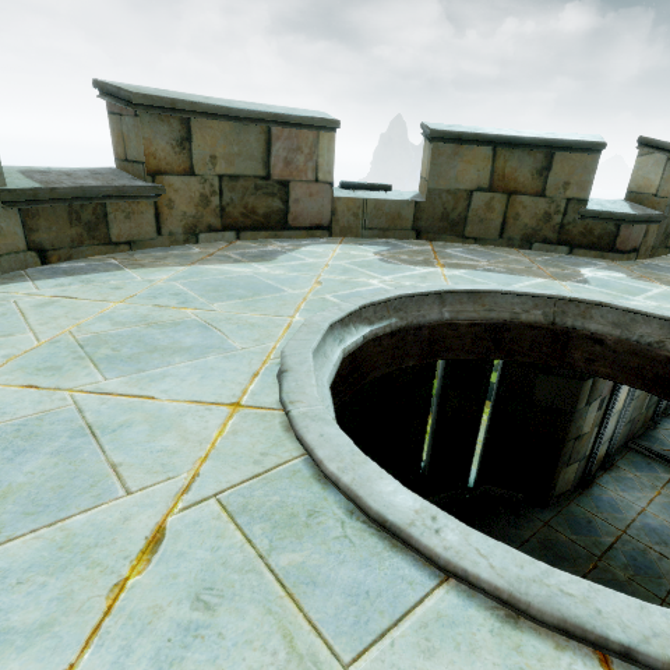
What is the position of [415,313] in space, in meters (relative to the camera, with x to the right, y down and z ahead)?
(0.69, -0.18, 3.77)

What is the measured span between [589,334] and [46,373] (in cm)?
400

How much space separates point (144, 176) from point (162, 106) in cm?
68

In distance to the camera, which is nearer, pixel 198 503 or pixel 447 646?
pixel 447 646

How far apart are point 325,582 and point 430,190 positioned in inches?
234

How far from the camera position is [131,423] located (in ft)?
6.21

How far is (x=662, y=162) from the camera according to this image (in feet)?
19.6

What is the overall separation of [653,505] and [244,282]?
336 inches

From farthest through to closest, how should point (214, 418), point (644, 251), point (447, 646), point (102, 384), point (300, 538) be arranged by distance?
point (644, 251)
point (102, 384)
point (214, 418)
point (300, 538)
point (447, 646)

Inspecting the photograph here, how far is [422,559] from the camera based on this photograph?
126 cm

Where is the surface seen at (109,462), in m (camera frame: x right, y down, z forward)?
(-0.81, 0.47, 1.65)

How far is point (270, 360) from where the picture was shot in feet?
8.25

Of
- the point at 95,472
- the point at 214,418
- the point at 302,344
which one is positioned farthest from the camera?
the point at 302,344

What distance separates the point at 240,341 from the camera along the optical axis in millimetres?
2754

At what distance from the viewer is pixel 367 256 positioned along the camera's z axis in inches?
209

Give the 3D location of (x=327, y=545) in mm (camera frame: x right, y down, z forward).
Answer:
(-21, 636, 1310)

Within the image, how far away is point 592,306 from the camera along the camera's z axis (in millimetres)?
3827

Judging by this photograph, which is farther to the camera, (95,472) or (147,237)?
(147,237)

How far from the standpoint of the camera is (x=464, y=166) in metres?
6.15

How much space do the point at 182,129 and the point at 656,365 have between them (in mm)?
5058

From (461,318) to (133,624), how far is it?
3378 mm

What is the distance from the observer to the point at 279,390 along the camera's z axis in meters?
2.11
